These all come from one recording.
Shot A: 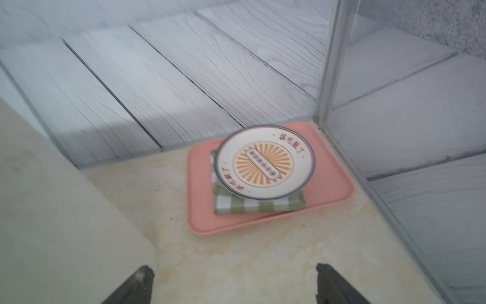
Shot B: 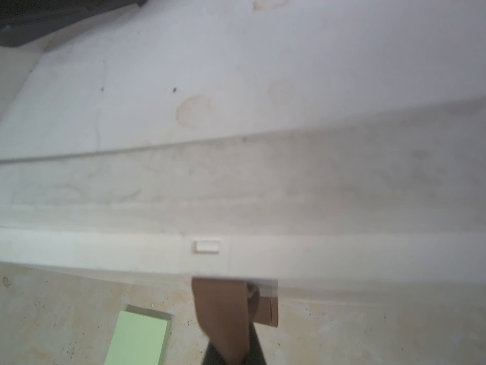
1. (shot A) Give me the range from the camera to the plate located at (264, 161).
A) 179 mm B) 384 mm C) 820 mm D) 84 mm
B)
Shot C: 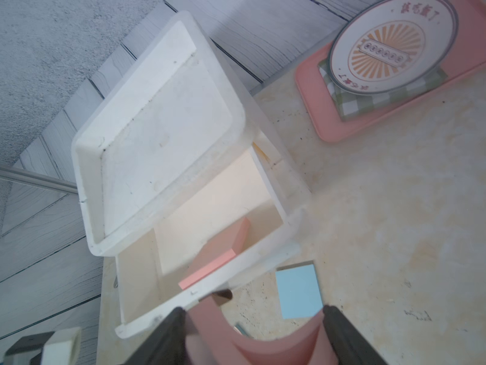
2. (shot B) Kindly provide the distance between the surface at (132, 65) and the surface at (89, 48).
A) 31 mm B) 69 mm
A)
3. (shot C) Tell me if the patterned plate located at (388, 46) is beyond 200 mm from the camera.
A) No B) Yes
B)
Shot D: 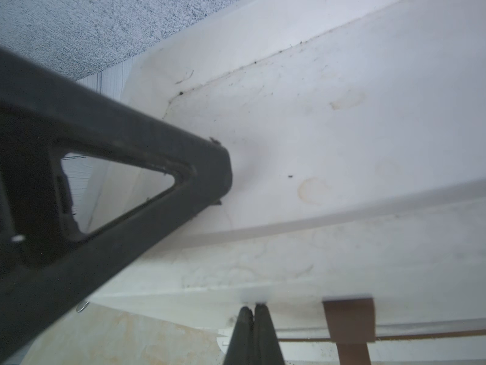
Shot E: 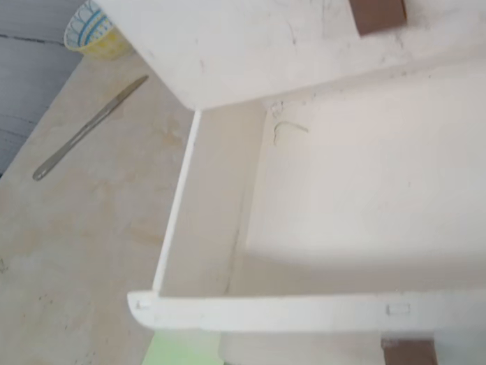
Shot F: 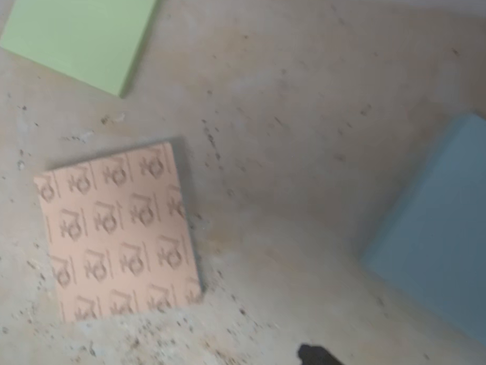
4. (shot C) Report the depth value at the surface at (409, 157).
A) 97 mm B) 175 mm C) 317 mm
C)
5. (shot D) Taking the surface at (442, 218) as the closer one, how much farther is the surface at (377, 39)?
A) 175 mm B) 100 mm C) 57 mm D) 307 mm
C)
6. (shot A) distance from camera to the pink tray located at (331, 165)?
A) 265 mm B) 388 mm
B)
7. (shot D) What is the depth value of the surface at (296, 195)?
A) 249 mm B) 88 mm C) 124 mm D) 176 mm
B)
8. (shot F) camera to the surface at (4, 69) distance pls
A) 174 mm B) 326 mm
A)
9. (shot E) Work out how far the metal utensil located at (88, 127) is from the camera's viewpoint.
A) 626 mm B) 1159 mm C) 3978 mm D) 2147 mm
A)
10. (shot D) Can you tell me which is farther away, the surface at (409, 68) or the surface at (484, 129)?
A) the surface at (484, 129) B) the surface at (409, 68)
B)
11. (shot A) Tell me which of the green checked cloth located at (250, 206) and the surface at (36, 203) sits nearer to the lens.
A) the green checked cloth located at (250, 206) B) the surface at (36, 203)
B)
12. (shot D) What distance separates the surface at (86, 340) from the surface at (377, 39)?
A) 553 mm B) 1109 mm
A)
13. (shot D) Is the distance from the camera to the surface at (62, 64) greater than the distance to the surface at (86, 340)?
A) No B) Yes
B)
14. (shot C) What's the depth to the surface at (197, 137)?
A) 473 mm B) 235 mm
B)
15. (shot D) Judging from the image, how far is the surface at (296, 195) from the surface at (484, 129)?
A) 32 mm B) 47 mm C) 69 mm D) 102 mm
C)
